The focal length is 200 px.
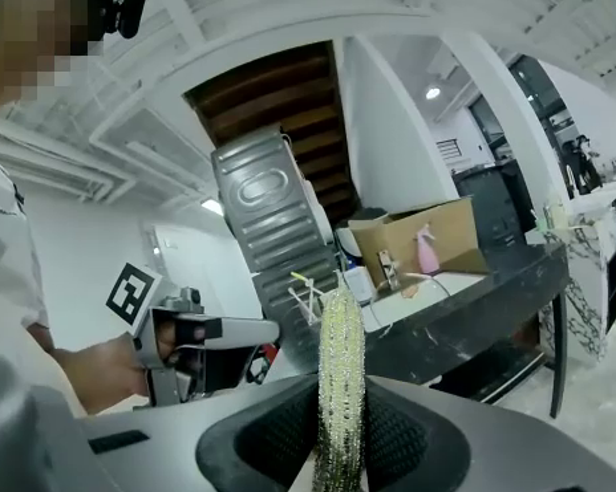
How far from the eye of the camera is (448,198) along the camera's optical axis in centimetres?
107.9

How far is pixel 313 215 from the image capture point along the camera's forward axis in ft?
3.880

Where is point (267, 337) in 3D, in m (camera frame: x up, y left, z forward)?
(-0.093, 0.044, 0.195)

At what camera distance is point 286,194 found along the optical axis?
1.184 metres

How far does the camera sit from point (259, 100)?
169.2 cm

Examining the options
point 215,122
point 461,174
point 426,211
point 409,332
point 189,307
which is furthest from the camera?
point 215,122

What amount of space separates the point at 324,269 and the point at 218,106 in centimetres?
172.8

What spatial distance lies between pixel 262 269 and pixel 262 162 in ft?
2.109

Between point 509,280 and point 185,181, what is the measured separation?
2960 mm

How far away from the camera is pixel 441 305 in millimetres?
425

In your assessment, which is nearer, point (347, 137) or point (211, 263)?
point (347, 137)

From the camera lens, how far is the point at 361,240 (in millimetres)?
1170

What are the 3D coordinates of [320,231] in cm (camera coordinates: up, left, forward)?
(8.7, -7.2, 118.0)

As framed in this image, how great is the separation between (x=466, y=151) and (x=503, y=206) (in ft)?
17.612

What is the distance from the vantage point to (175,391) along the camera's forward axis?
0.159 metres

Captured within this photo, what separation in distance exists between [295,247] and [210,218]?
319.8 centimetres

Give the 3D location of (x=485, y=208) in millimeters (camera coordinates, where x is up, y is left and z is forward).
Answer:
(317, -1267, 1125)

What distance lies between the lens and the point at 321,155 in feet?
7.672

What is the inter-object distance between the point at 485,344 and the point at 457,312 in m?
0.140

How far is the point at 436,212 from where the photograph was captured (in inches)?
32.63

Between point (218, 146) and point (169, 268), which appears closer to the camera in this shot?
point (218, 146)

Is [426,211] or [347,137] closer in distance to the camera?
[426,211]

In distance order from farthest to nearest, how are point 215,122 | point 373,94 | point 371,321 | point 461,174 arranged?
point 215,122 → point 373,94 → point 461,174 → point 371,321
